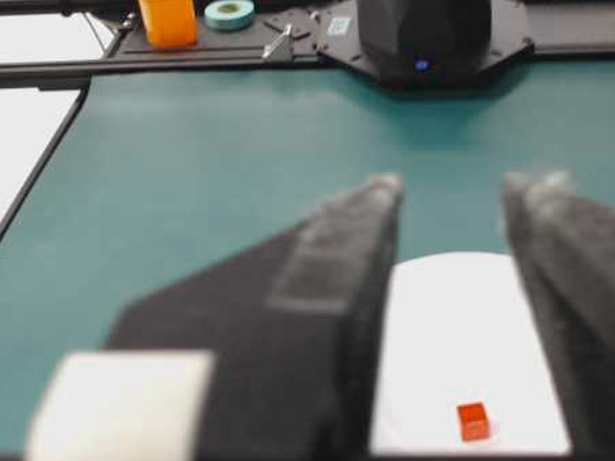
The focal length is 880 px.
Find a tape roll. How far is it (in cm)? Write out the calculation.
Position in the image: (229, 12)
Edge pixels: (205, 14), (253, 14)
Span in the image = 253 - 205 = 48 px
Real span ≈ 4.7 cm
Depth = focal length · real span / span in the image = 880 · 4.7 / 48 = 86.2 cm
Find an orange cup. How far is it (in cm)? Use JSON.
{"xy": [167, 8], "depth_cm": 81.2}
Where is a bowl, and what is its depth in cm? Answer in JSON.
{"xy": [443, 341], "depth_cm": 48.7}
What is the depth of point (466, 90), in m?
0.762
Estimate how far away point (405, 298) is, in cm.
48.3
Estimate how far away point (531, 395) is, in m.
0.468
